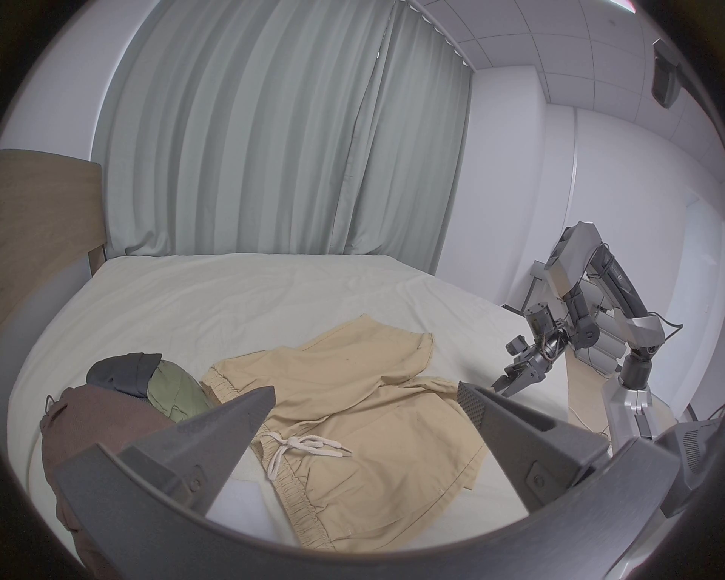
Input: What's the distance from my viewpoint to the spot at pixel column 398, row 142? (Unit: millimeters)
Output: 1287mm.
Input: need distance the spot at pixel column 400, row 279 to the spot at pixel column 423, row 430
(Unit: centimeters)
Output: 88.3cm.
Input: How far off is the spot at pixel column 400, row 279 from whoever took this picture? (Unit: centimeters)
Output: 109.8cm.
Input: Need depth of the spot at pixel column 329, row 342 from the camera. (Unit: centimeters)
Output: 44.6cm.
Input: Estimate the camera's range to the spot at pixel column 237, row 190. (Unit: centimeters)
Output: 87.8cm.
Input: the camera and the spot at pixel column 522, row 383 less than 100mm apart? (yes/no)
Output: No.
